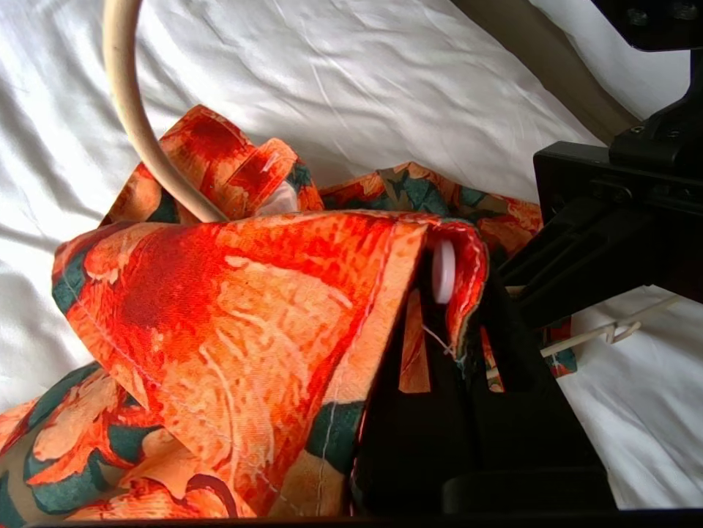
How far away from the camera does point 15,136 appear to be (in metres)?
0.45

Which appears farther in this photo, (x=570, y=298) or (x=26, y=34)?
(x=26, y=34)

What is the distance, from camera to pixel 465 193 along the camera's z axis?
0.41 m

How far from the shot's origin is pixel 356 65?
1.661 feet

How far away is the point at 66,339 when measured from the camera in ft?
1.18

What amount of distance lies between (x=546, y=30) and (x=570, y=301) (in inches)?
46.76

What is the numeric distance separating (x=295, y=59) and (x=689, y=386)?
1.547 feet

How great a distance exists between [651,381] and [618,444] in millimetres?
58

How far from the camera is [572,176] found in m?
0.21

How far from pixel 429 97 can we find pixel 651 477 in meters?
0.39

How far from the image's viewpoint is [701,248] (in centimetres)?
17.0

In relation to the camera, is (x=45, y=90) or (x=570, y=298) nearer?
(x=570, y=298)

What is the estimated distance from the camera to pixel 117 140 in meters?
0.45

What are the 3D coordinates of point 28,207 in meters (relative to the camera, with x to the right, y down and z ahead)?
(-0.260, -0.045, 0.410)

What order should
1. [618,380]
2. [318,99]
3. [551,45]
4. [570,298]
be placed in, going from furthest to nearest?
[551,45]
[318,99]
[618,380]
[570,298]

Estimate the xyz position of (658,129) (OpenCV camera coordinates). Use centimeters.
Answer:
(12.1, -5.3, 17.7)

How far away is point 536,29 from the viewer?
1126 mm
